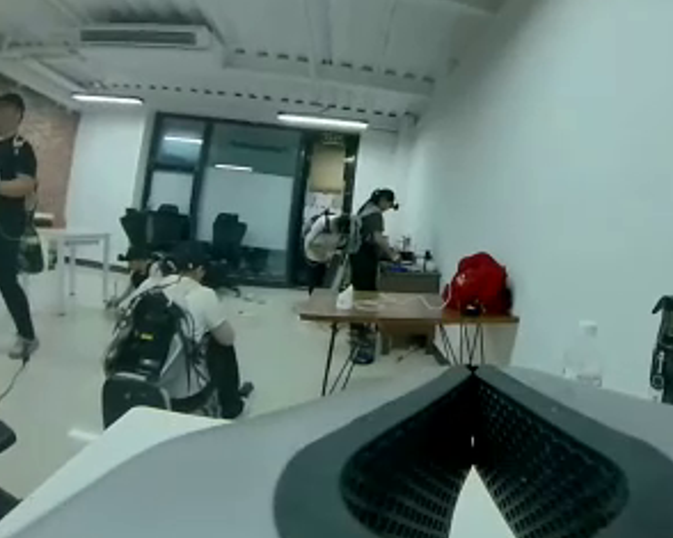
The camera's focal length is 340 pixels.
Could you check if the point at [289, 14] is closer to the camera than 1.4 metres?
=> no
Of the two, the point at [152, 143] and the point at [172, 399], which is closest to the camera?
=> the point at [172, 399]
Given the point at [507, 248] and the point at [502, 497], return the one farther from the camera.
=> the point at [507, 248]
Compare the depth of the point at [234, 161] and the point at [497, 333]. Which is farther?
=> the point at [234, 161]
Estimate the distance that separates the point at [289, 14] and the point at [502, 497]. (Unit: m)
=> 3.27 metres
